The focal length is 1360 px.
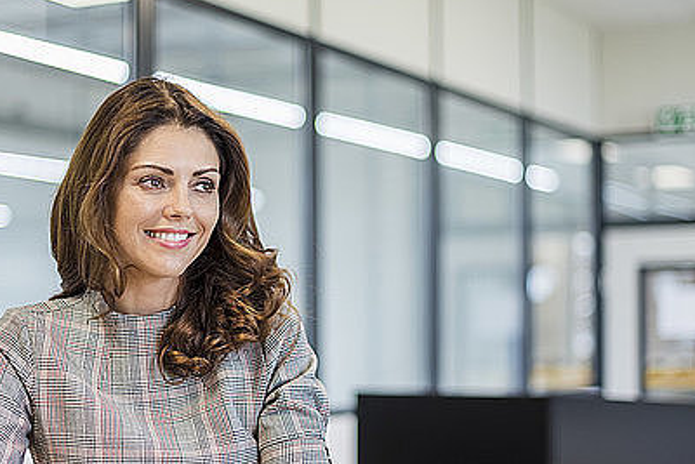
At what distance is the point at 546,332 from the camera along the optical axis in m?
6.94

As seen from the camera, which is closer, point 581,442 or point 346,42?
point 581,442

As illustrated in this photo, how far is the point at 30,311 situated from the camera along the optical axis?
6.29 feet

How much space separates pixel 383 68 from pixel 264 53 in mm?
837

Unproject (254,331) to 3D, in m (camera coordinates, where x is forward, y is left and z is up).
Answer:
(1.94, 0.13, -0.14)

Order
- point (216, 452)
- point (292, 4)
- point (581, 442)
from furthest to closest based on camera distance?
point (292, 4) > point (581, 442) > point (216, 452)

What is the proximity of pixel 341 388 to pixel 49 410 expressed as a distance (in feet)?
10.5

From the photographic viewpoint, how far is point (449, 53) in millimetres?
5877

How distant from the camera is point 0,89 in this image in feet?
11.6

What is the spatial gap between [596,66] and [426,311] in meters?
2.50

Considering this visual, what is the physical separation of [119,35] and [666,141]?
431 centimetres

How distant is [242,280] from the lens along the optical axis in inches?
78.7

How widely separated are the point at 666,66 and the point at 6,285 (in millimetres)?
4866

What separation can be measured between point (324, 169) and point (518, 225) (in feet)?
6.17

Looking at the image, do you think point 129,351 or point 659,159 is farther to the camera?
point 659,159

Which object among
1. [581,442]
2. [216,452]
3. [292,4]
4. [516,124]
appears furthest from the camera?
[516,124]

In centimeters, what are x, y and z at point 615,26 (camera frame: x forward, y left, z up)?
(749, -146, 112)

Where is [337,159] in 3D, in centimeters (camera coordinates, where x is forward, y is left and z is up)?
(507, 4, 27)

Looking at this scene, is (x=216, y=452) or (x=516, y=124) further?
(x=516, y=124)

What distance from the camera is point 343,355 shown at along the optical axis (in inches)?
199

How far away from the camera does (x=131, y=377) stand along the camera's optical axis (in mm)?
1905

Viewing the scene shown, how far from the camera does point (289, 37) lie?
474 cm

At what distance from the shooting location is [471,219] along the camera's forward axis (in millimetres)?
6120
